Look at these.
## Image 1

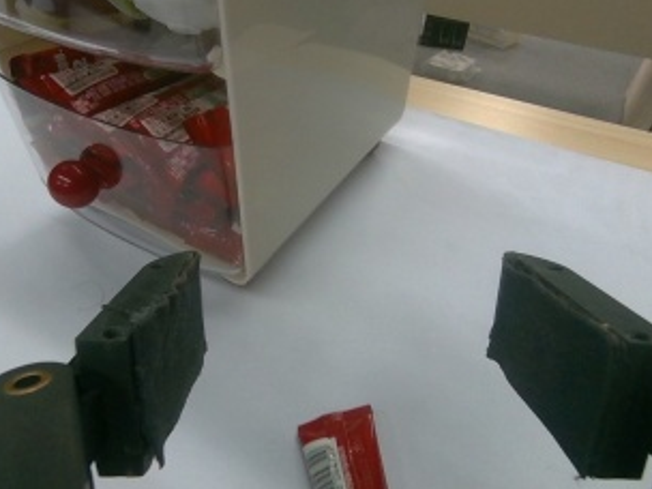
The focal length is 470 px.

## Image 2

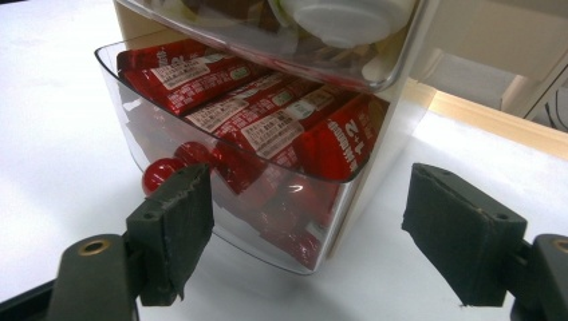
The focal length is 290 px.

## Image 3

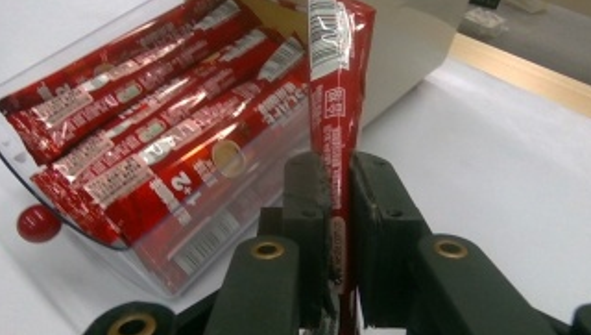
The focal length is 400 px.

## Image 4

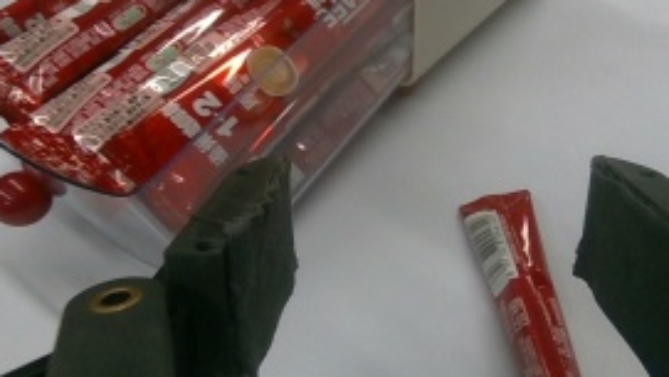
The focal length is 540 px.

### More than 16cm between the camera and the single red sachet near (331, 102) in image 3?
no

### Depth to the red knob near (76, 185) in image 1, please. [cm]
Approximately 16.2cm.

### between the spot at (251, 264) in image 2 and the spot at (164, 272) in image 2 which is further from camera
The spot at (251, 264) in image 2 lies farther out.

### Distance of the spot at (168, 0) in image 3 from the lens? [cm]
Estimated at 23.3cm.

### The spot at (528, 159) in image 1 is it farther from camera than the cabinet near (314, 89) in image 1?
yes

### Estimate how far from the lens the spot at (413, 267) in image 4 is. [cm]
Roughly 18.5cm from the viewpoint.

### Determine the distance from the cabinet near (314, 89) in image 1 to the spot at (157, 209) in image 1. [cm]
7.7cm or so.

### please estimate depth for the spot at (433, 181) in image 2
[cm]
It's about 8.3cm away.

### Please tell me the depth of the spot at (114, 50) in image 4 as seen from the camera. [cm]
Maybe 20.5cm.

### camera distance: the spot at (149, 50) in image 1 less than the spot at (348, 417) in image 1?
yes

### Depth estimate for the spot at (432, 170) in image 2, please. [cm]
Somewhere near 8.8cm.

